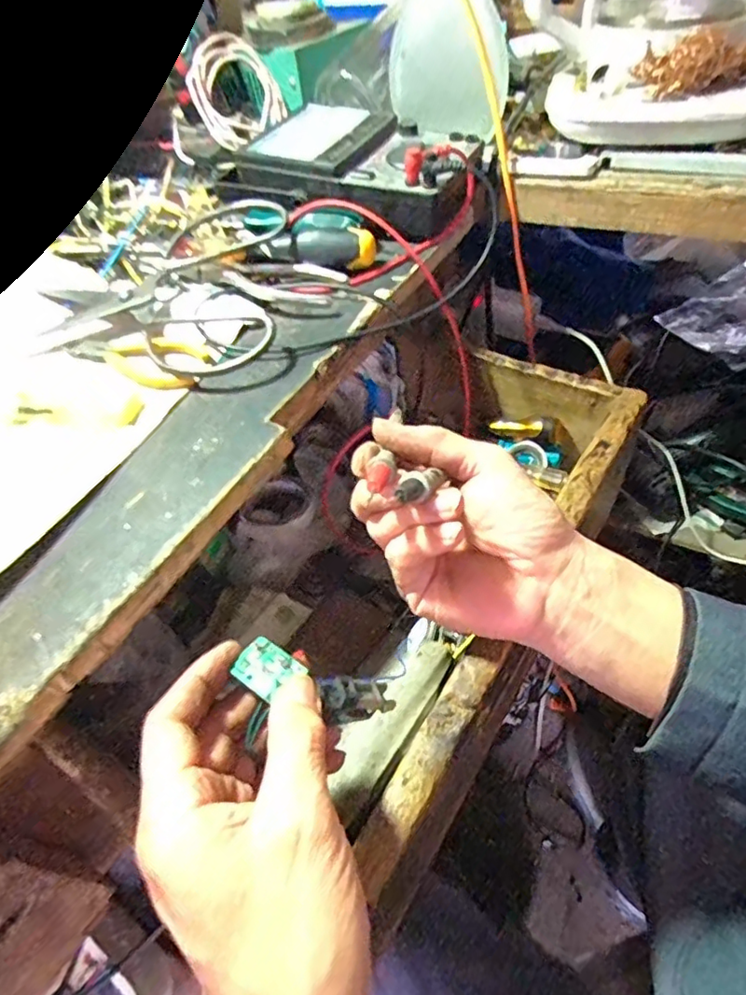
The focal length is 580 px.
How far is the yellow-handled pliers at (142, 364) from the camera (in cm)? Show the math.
Edge pixels: (93, 354), (195, 378)
Physical size across the line of sight ≈ 6.6 cm
Apparent size = √((195 − 93)² + (378 − 354)²) = 105 px
Depth = focal length × physical size / apparent size = 580 × 6.6 / 105 = 36.5 cm
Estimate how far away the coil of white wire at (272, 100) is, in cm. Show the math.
Edge pixels: (200, 44), (261, 134)
Physical size across the line of sight ≈ 9.8 cm
Apparent size = √((261 − 200)² + (134 − 44)²) = 109 px
Depth = focal length × physical size / apparent size = 580 × 9.8 / 109 = 52.1 cm
